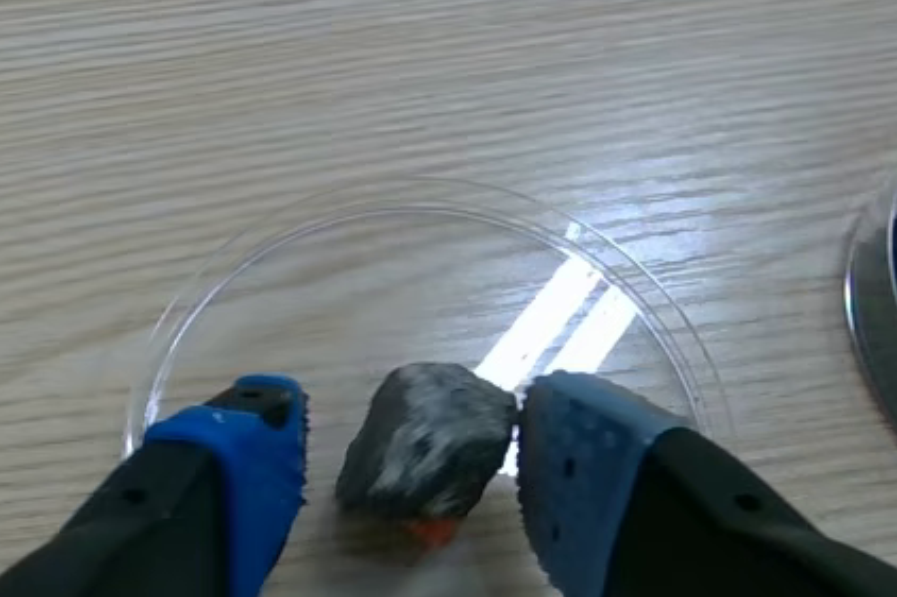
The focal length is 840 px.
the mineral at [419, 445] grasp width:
2 centimetres.
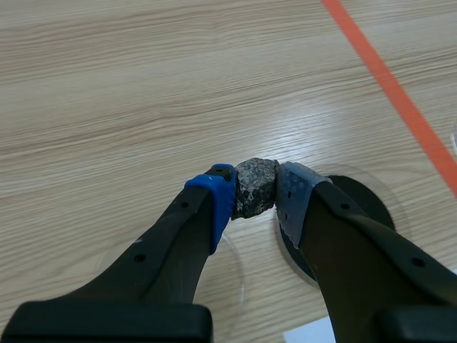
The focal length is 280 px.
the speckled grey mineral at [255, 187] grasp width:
2 centimetres.
